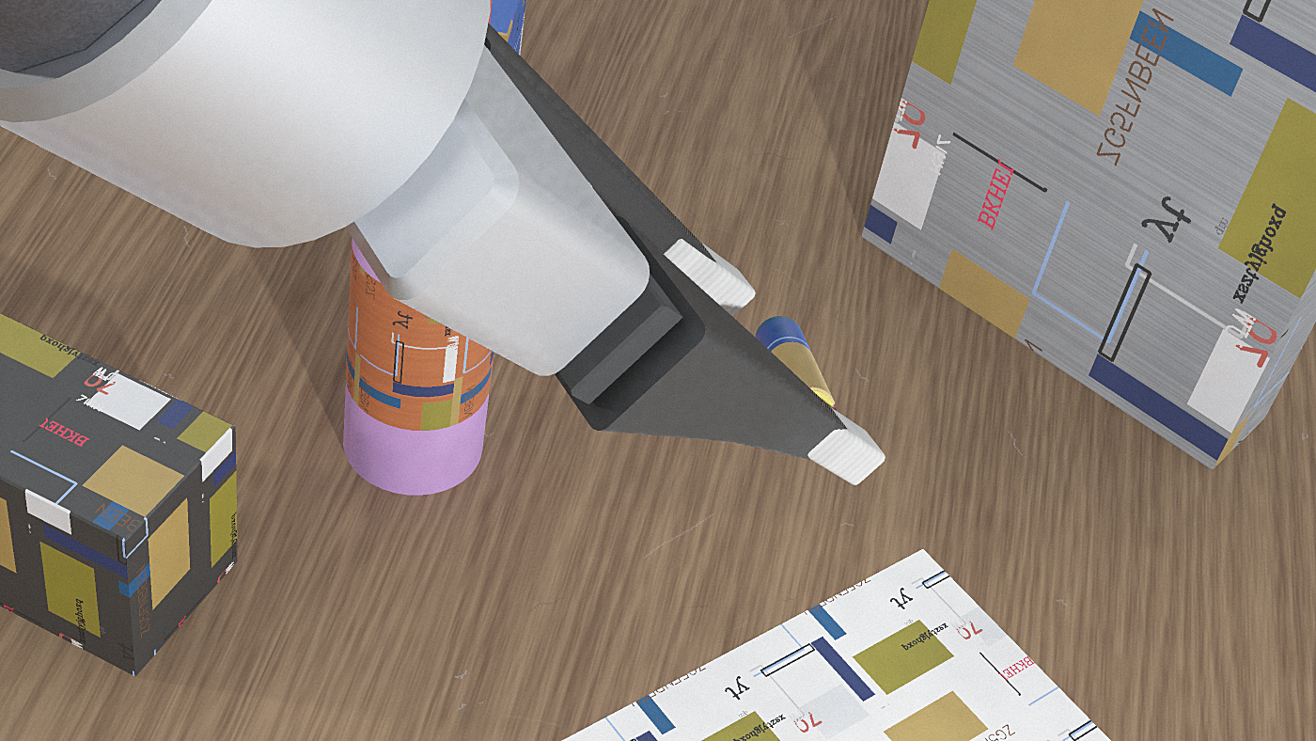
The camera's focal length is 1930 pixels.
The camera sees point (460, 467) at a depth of 816 millimetres.
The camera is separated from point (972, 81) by 883 millimetres.
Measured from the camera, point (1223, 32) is 784 millimetres away.
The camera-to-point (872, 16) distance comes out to 1122 millimetres.
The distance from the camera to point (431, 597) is 779 millimetres.
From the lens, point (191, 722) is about 722 millimetres away.
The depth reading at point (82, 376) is 727 millimetres.
